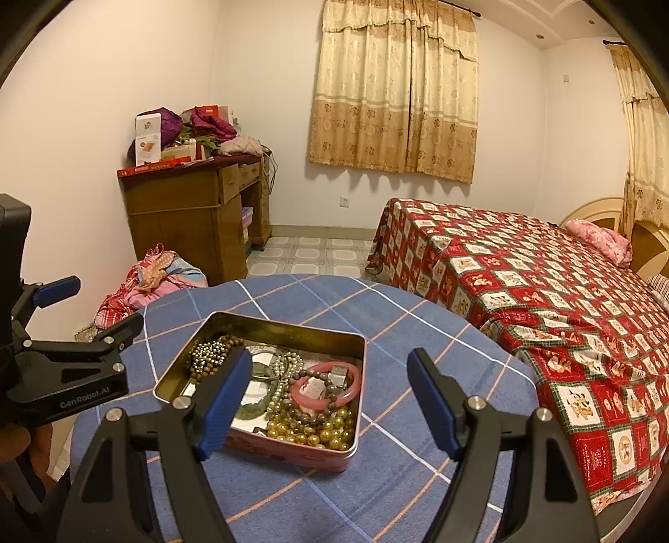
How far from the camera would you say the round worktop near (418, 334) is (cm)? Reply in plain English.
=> Along the camera's viewing axis, the round worktop near (418, 334) is 36.0 cm out.
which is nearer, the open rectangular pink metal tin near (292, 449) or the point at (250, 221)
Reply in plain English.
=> In the depth comparison of the open rectangular pink metal tin near (292, 449) and the point at (250, 221), the closer one is the open rectangular pink metal tin near (292, 449).
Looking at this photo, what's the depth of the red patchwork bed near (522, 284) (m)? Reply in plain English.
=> Seen from the camera, the red patchwork bed near (522, 284) lies at a depth of 0.503 m.
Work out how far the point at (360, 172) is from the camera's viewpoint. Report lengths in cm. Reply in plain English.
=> The camera is separated from the point at (360, 172) by 210.8 cm.
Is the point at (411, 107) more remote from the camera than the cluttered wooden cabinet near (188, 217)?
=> Yes
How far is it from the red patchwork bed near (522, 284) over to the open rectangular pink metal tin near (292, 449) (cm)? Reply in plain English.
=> The distance from the red patchwork bed near (522, 284) to the open rectangular pink metal tin near (292, 449) is 62.5 cm.
